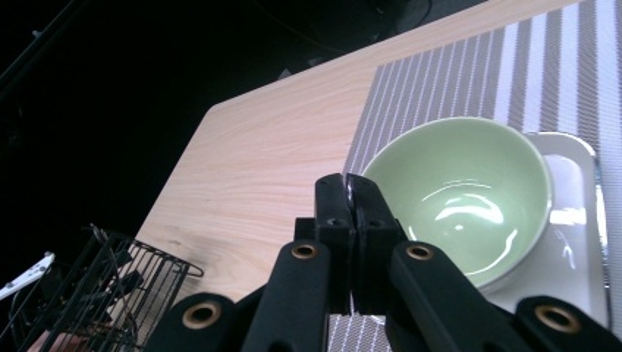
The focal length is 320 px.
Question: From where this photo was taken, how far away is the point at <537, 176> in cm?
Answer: 17.2

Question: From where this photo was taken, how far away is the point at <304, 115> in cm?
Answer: 48.6

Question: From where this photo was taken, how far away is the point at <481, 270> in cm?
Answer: 21.7

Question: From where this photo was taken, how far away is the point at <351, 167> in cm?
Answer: 36.1

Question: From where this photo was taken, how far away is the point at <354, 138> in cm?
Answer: 38.3

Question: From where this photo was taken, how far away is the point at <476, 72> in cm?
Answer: 31.5

